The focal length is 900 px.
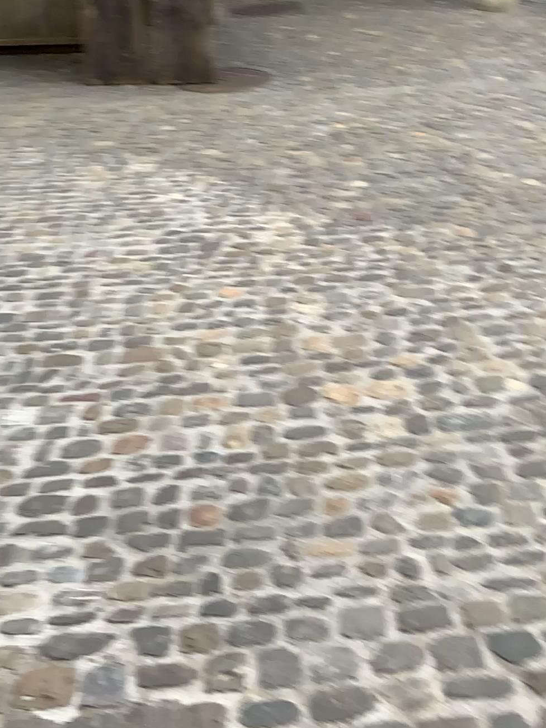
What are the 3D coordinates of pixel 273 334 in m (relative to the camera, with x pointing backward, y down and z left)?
(-3.09, -0.10, 0.00)

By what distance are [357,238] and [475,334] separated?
934mm

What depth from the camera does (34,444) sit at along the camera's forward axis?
259 cm

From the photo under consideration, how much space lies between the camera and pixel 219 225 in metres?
3.97

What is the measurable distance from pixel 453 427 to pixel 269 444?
1.73ft

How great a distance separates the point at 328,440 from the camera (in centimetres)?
254

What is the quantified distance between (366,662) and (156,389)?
122 cm

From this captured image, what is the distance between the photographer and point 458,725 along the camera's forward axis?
5.66 feet

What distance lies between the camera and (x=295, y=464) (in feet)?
8.05

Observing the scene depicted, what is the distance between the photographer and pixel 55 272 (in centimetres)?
362

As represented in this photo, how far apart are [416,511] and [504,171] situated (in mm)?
2684

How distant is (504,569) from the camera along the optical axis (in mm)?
2060

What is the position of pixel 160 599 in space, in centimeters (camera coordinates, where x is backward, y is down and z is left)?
(-205, 52, 25)

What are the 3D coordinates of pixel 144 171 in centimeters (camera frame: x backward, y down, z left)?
(-470, -102, 69)

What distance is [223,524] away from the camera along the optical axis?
7.41ft

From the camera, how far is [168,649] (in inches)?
75.9

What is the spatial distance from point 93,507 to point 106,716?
0.64 m
